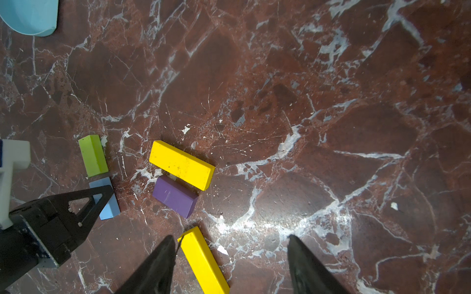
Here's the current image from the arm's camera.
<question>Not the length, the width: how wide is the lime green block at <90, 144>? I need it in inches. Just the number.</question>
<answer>1.3</answer>
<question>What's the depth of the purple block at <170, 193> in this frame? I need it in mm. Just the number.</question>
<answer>227</answer>
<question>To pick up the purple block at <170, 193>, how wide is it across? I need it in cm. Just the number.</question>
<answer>3.3</answer>
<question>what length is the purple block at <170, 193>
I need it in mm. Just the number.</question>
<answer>64</answer>
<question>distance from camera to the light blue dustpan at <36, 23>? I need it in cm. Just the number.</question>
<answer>29.2</answer>
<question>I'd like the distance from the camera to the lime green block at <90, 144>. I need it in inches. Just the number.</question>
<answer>10.4</answer>
